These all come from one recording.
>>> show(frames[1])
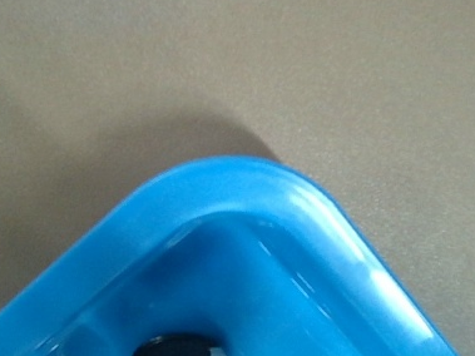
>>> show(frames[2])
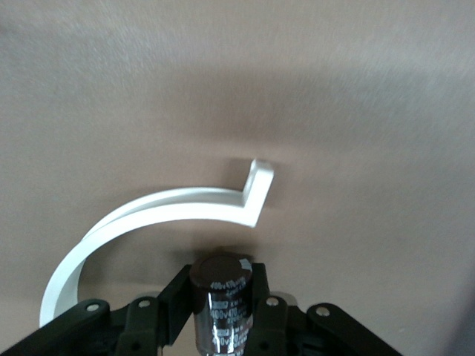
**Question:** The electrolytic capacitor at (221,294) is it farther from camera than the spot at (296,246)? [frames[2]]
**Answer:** No.

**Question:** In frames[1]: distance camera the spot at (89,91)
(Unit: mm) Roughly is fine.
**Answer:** 139 millimeters.

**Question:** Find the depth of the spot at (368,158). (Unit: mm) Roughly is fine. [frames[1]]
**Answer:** 153 millimeters.

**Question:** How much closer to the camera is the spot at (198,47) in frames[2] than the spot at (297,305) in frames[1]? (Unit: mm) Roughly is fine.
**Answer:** 33 millimeters.

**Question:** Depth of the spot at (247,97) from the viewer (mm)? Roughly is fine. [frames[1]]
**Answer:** 145 millimeters.

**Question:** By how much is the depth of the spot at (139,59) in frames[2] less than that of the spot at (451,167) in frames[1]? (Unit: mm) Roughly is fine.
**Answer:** 32 millimeters.

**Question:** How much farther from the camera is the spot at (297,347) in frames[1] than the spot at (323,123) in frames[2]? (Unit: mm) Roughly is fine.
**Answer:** 24 millimeters.

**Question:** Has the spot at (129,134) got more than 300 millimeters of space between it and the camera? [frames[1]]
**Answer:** No.

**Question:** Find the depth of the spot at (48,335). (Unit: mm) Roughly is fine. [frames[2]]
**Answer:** 95 millimeters.

